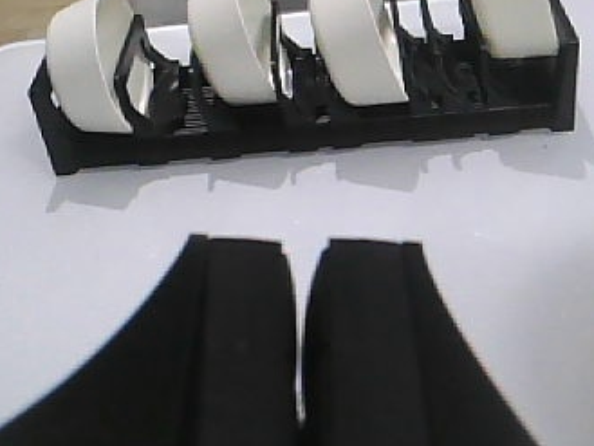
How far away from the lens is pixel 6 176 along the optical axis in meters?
0.70

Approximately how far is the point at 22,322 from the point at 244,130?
0.20 meters

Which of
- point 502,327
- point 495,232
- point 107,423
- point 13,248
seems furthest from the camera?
point 13,248

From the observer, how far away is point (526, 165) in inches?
25.14

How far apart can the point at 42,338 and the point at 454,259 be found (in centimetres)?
26.5

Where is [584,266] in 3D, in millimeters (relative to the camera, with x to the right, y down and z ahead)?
(179, 26, 563)

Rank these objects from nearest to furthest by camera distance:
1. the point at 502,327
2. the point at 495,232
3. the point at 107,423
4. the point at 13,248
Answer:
the point at 107,423, the point at 502,327, the point at 495,232, the point at 13,248

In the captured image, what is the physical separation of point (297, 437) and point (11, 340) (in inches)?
20.68

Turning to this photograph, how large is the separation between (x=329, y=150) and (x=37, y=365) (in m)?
0.26

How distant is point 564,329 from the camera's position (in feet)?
1.73

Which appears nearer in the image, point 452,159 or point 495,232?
point 495,232

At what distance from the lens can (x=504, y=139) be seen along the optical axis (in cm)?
66.1

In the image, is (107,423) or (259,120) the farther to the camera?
(259,120)

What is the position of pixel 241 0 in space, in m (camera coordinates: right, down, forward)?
(-0.041, -0.163, 0.637)

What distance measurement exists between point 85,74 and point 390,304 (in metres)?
0.57

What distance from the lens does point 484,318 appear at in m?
0.54

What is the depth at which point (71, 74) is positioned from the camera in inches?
25.02

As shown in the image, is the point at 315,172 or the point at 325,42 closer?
the point at 325,42

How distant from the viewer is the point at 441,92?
671 mm

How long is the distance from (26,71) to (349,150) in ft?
1.09

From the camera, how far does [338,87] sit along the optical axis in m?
0.64

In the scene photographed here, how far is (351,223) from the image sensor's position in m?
0.62

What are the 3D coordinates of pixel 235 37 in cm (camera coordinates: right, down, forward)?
(-4.4, -13.2, 62.1)
